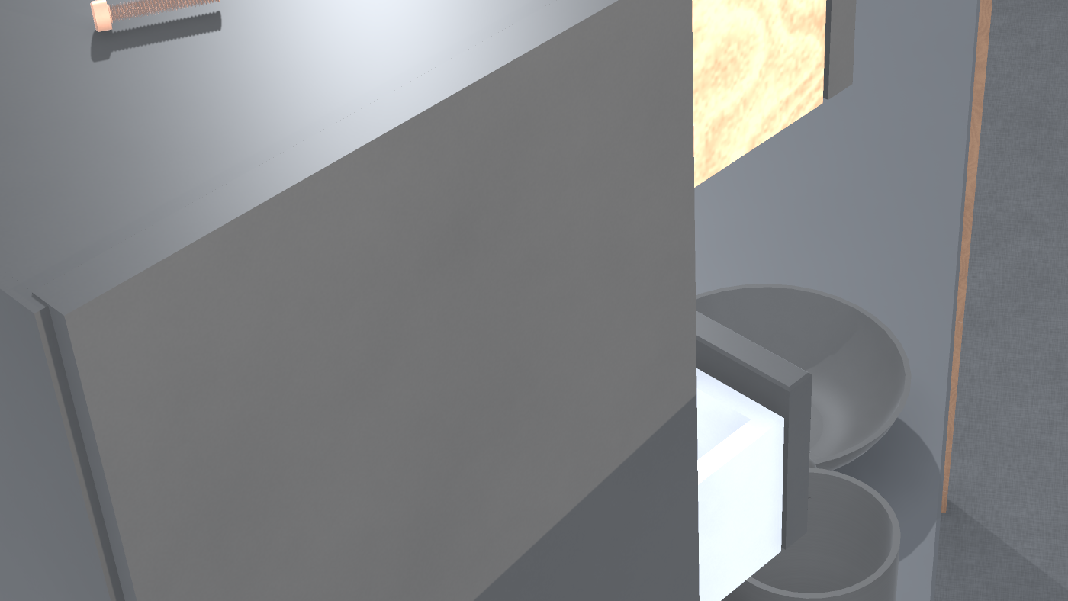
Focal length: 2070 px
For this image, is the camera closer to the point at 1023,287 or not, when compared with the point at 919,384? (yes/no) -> No
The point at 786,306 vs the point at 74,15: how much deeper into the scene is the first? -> Approximately 0.595 m
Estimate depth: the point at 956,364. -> Approximately 1.819 m
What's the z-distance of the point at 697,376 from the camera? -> Approximately 0.726 m
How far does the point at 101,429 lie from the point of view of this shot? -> Approximately 0.448 m
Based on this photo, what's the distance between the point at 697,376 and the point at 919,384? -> Approximately 0.413 m
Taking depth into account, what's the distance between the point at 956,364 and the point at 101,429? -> Approximately 1.449 m
